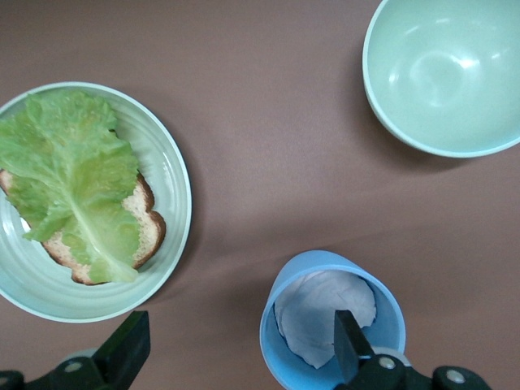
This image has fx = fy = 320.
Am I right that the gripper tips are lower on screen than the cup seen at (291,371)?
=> No.
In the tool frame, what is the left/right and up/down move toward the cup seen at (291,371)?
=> Relative to where the gripper currently aims, the cup seen at (291,371) lies 28 mm right and 44 mm down.
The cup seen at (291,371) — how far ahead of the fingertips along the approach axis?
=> For the fingertips to be even with the cup seen at (291,371), the arm must advance 21 mm.
